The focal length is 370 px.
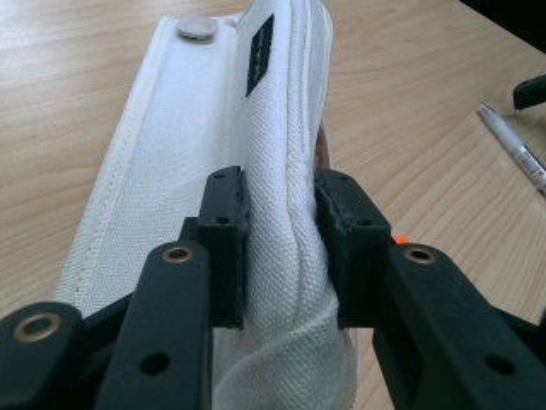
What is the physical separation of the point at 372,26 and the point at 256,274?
0.383 meters

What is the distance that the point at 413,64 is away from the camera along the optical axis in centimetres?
36.9

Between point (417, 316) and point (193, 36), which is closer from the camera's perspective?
point (417, 316)

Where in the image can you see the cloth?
(234, 110)

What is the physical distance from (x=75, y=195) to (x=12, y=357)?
0.137m

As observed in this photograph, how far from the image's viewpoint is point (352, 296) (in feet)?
0.276

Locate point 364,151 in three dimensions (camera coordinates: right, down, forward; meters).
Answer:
(0.063, -0.037, 0.260)

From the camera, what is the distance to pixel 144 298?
62 mm

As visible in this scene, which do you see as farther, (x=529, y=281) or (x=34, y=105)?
(x=529, y=281)

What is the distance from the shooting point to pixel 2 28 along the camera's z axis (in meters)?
0.226

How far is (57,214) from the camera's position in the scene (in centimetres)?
16.4

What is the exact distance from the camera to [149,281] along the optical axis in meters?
0.067

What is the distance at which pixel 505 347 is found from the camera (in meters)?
0.053

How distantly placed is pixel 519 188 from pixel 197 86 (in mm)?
251

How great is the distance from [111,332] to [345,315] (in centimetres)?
5.0

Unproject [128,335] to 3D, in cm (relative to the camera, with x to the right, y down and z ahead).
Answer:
(-2.2, 2.0, 5.4)

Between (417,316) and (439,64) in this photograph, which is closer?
(417,316)

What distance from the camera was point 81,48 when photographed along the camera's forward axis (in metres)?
0.236
